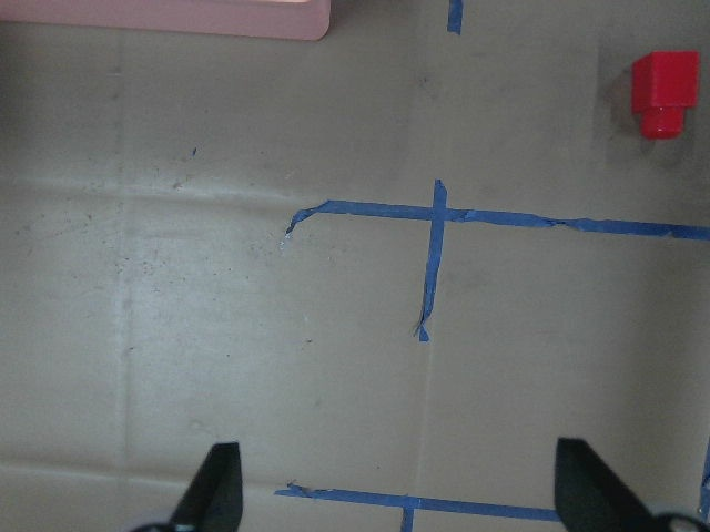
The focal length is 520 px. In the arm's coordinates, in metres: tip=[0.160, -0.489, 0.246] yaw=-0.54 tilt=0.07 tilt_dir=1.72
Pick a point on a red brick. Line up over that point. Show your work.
Red brick: at (665, 89)
Going straight down, the gripper lands at: (388, 320)
Gap right in the image ≈ 0.191 m
Gap up in the image ≈ 0.164 m
Image right, in the arm's axes = (cos(yaw), sin(yaw)) = (cos(-0.54), sin(-0.54)) = (0.858, -0.514)
Image up, in the arm's axes = (-sin(yaw), cos(yaw)) = (0.514, 0.858)
Move = gap right × image right + gap up × image up = 0.191 × (0.858, -0.514) + 0.164 × (0.514, 0.858) = (0.248, 0.043) m
Goal = tip + move = (0.160, -0.489) + (0.248, 0.043) = (0.408, -0.446) m
Distance to move = √(0.248² + 0.043²) = 0.252 m
Lined up already (within 0.02 m)? 0.252 ≥ 0.02, so no
